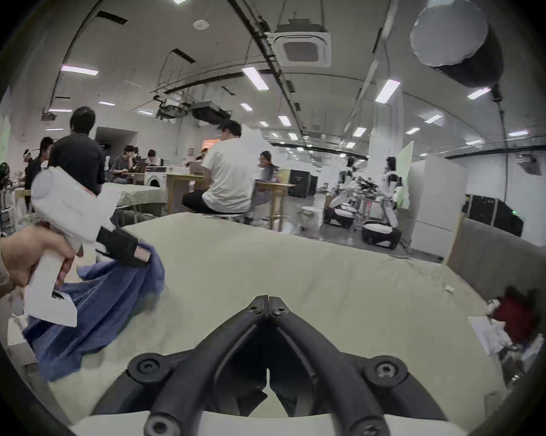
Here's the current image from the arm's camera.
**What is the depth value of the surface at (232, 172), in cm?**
The camera is 131.2 centimeters from the surface at (232, 172).

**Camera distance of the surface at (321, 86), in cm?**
Around 530.2 centimeters.

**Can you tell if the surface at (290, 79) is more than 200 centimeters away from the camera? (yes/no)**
yes

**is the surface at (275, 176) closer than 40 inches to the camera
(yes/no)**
no

